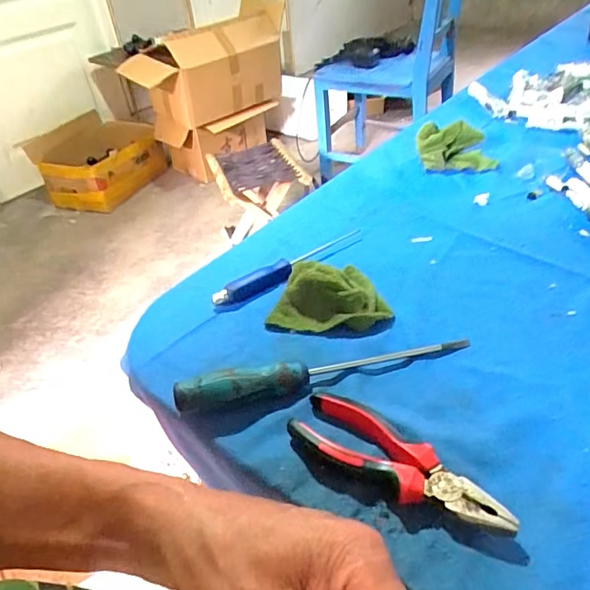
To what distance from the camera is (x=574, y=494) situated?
32.5 cm

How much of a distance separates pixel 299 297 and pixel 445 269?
165mm

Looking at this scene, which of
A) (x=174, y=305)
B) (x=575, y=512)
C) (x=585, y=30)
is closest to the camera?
(x=575, y=512)

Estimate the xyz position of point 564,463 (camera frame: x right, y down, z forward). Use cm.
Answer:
(18.6, 11.7, 34.1)

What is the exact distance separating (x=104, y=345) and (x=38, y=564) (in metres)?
1.29

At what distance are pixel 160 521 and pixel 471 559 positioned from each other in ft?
0.64

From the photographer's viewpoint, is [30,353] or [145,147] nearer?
[30,353]

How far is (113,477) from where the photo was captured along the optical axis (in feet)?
0.81

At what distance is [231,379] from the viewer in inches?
15.44

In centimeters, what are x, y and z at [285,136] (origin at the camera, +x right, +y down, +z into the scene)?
(-4.8, -82.0, 255.0)

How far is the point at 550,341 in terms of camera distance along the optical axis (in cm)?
43.0

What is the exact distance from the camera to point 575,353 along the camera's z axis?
16.46 inches

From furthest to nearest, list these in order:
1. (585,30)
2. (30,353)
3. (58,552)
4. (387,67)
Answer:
(387,67) → (30,353) → (585,30) → (58,552)

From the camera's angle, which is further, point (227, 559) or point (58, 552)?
point (58, 552)

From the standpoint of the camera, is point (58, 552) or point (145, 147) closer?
point (58, 552)

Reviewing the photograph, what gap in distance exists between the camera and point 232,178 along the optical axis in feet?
5.21

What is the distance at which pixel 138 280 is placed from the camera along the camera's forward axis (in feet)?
5.48

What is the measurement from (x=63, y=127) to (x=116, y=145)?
241 mm

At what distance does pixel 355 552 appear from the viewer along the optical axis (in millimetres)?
195

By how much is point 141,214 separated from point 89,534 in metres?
1.96

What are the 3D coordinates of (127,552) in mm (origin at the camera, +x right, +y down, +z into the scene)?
(-80, 124, 237)

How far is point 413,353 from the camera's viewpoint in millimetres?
428

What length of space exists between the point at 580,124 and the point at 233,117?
5.342 feet
